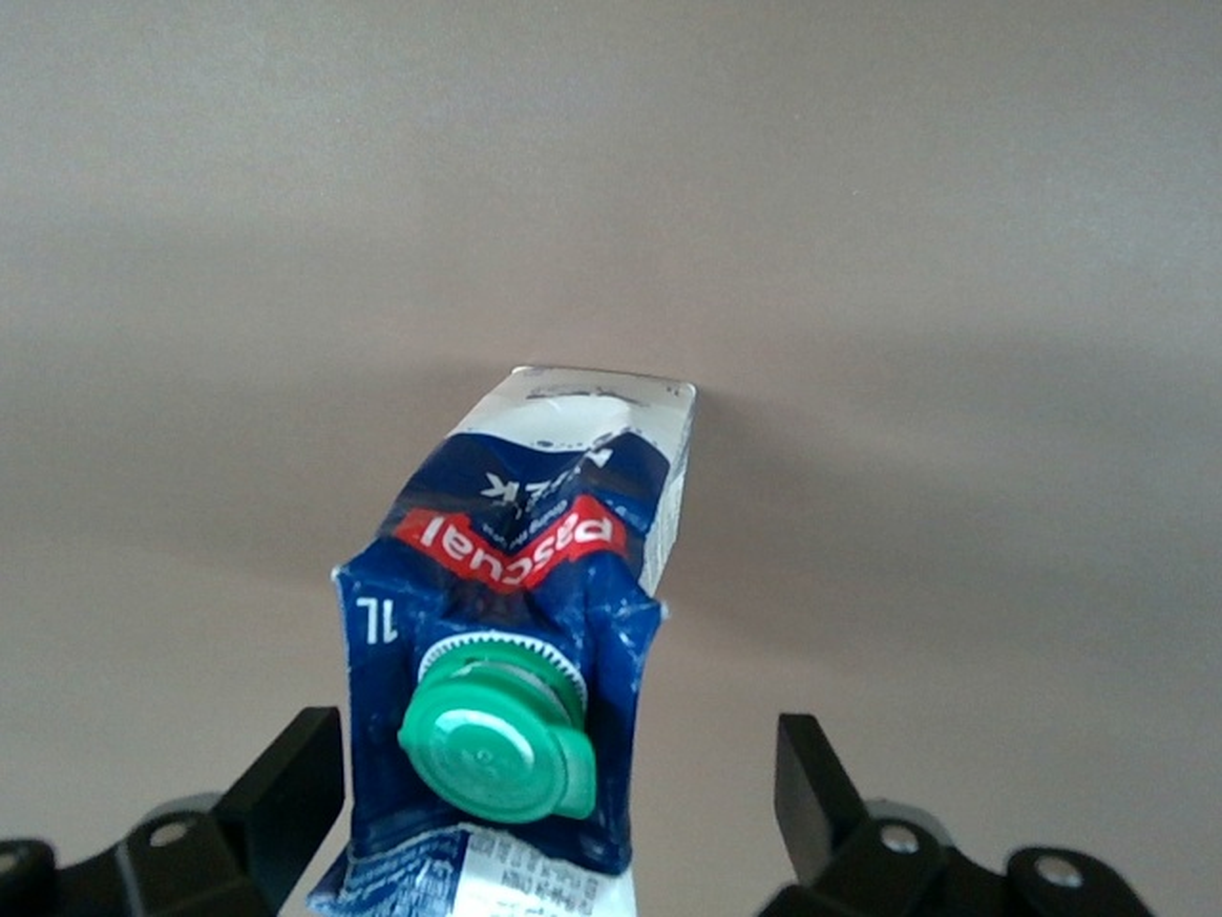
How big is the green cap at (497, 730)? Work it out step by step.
Physical size ~ 3.3 cm
Endpoints: (497, 635), (497, 820)
Size in pixels = 820 - 635 = 185 px
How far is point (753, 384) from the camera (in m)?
0.29
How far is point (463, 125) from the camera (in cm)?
27.5
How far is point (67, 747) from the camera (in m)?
0.40
